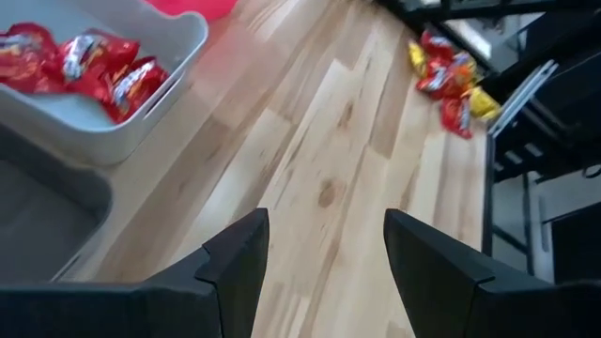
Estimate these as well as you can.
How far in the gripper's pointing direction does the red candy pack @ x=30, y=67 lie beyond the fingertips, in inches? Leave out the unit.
6.1

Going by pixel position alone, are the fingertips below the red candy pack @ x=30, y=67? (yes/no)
Yes.

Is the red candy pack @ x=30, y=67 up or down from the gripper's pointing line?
up

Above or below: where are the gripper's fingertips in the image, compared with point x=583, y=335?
Above.

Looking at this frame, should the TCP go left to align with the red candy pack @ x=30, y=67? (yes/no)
Yes.

